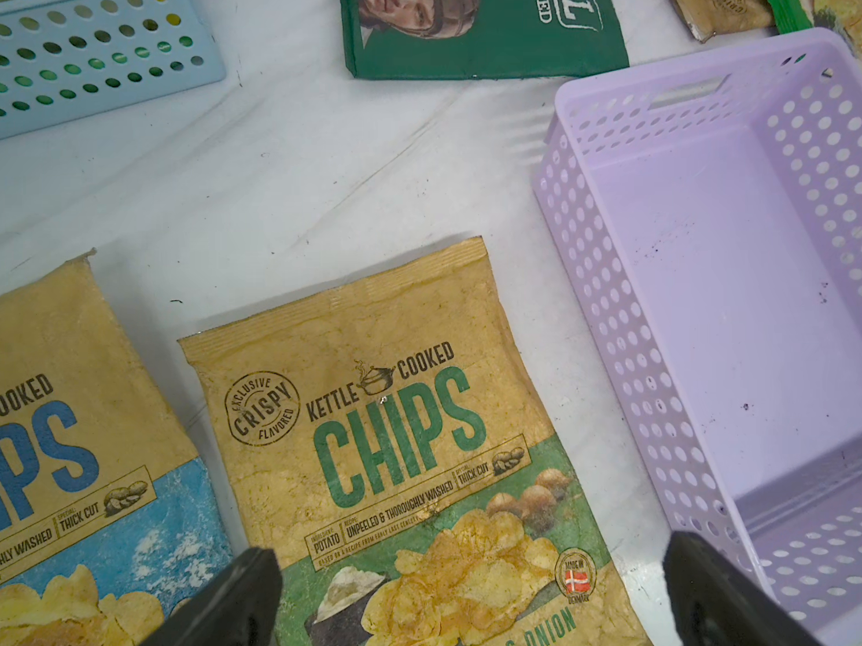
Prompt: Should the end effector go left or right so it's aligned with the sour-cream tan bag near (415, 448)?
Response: left

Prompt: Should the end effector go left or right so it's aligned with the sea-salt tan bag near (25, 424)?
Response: left

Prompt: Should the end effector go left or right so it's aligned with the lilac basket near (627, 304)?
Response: right

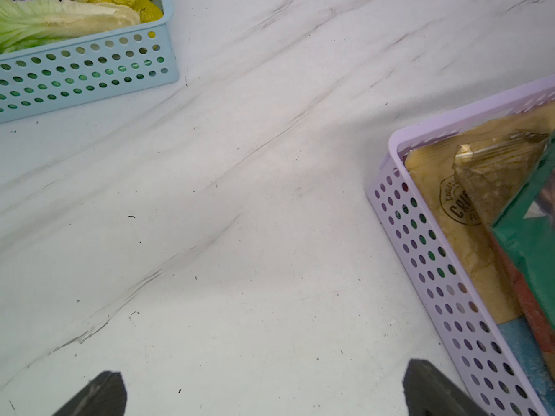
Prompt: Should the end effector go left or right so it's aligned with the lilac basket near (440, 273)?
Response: right

